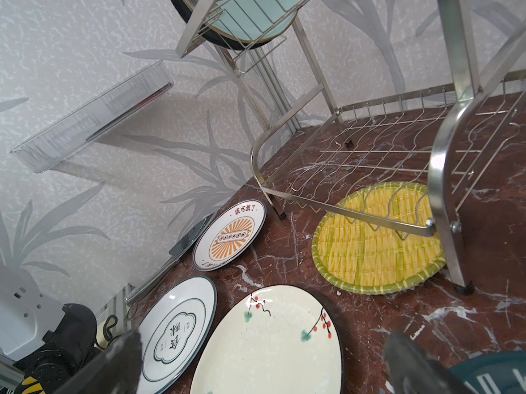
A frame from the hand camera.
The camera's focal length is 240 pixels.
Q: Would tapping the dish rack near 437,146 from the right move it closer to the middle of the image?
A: yes
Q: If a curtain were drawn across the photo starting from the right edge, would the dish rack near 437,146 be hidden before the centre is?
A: yes
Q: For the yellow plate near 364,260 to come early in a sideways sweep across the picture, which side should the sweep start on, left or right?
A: right
